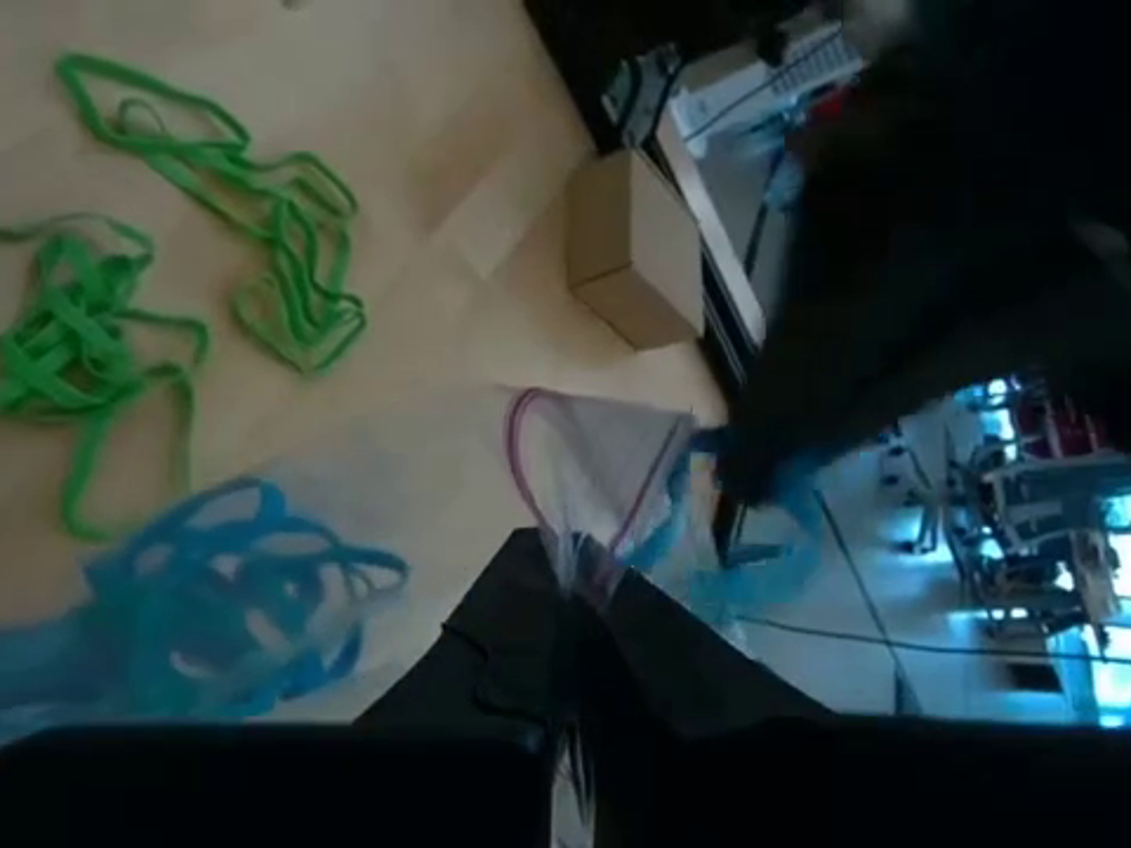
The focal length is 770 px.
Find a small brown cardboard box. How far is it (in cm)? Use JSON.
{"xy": [635, 236], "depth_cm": 50.9}
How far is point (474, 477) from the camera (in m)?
0.414
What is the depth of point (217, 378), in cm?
30.6
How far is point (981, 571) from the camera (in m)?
3.932
